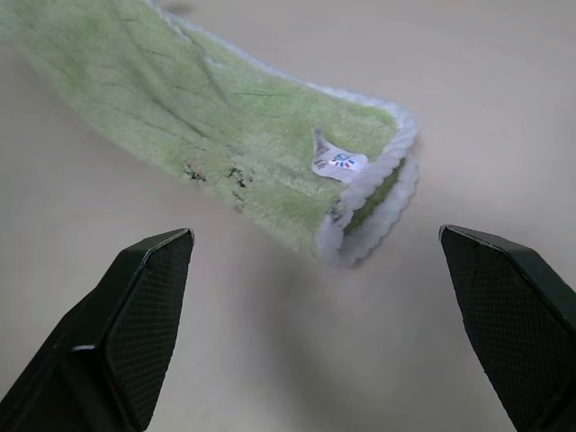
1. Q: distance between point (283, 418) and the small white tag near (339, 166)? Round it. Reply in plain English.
roughly 11 cm
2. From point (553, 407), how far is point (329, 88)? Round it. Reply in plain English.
It comes to 18 cm.
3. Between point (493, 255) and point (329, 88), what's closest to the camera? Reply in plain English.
The nearer one is point (493, 255).
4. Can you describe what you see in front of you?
A folded, fuzzy cloth with a scalloped border, a small tag and some dark marks lies on a plain pale surface, with my two black gripper fingers in view at the bottom.
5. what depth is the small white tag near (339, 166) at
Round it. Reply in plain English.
16 cm.
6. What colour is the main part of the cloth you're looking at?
Light green
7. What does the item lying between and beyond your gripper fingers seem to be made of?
It seems to be made of soft, fluffy fabric.
